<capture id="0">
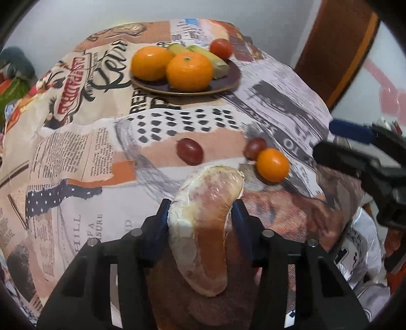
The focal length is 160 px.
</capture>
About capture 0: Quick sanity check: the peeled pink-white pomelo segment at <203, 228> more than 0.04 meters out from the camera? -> Yes.
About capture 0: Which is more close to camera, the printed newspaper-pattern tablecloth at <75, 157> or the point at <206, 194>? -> point at <206, 194>
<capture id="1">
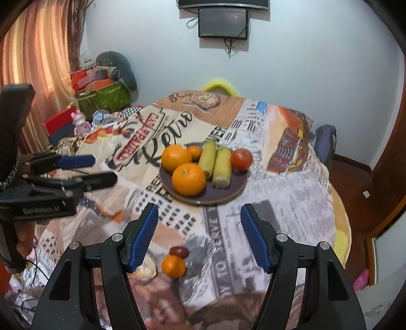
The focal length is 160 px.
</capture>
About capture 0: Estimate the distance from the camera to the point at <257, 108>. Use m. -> 0.220
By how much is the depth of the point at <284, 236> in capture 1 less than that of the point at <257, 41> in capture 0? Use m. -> 1.195
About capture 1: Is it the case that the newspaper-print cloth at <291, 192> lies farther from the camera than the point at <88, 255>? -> Yes.
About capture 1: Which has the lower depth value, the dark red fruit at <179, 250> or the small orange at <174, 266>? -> small orange
